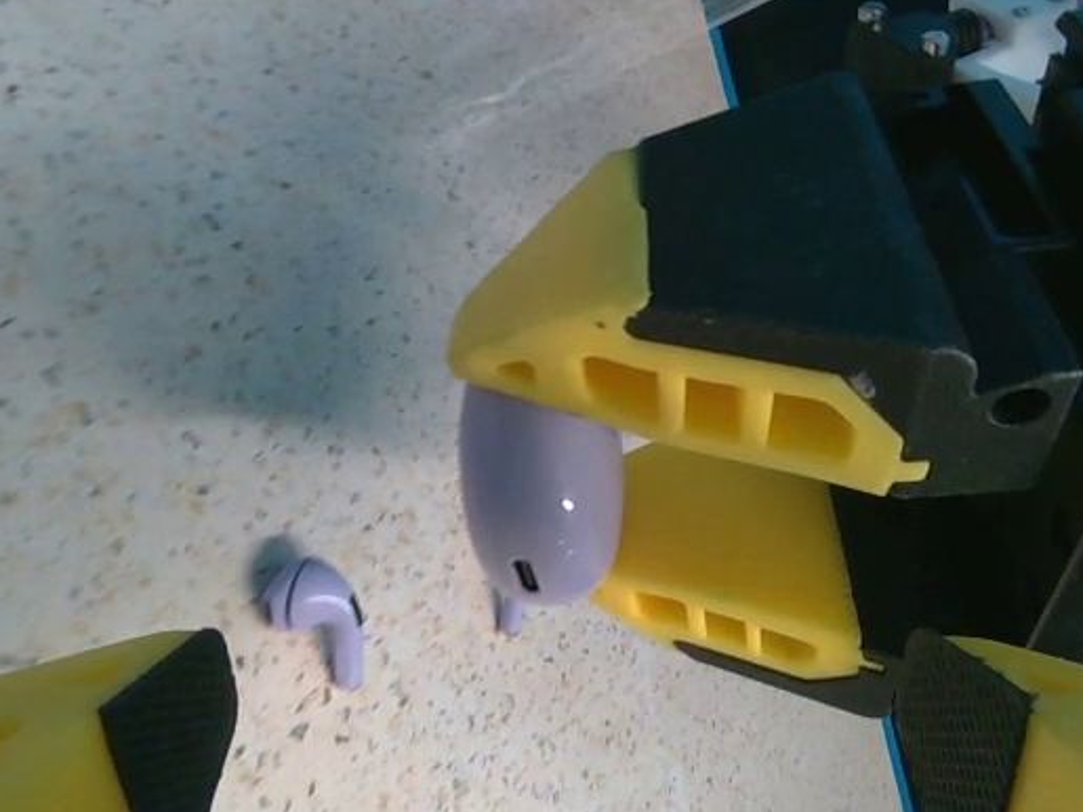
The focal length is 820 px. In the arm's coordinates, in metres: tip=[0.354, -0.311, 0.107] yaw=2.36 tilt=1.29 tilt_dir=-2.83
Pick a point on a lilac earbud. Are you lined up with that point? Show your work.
Lilac earbud: pixel (314, 611)
Going straight down, the gripper lands at: (91, 734)
Offset right in the image ≈ 0.033 m
Offset up in the image ≈ 0.027 m
Image right, in the arm's axes = (cos(yaw), sin(yaw)) = (cos(2.36), sin(2.36)) = (-0.710, 0.704)
Image up, in the arm's axes = (-sin(yaw), cos(yaw)) = (-0.704, -0.710)
Move = offset right × image right + offset up × image up = 0.033 × (-0.710, 0.704) + 0.027 × (-0.704, -0.710) = (-0.042, 0.004) m
Goal = tip + move = (0.354, -0.311) + (-0.042, 0.004) = (0.312, -0.307) m
Distance to move = √((-0.042)² + 0.004²) = 0.042 m
Lined up (within 0.02 m)? 0.042 ≥ 0.02, so no
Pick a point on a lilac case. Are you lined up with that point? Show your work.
Lilac case: pixel (539, 508)
Going straight down, the gripper lands at: (91, 734)
Offset right in the image ≈ 0.010 m
Offset up in the image ≈ 0.027 m
Image right, in the arm's axes = (cos(yaw), sin(yaw)) = (cos(2.36), sin(2.36)) = (-0.710, 0.704)
Image up, in the arm's axes = (-sin(yaw), cos(yaw)) = (-0.704, -0.710)
Move = offset right × image right + offset up × image up = 0.010 × (-0.710, 0.704) + 0.027 × (-0.704, -0.710) = (-0.026, -0.012) m
Goal = tip + move = (0.354, -0.311) + (-0.026, -0.012) = (0.328, -0.323) m
Distance to move = √((-0.026)² + (-0.012)²) = 0.029 m
Lined up (within 0.02 m)? 0.029 ≥ 0.02, so no
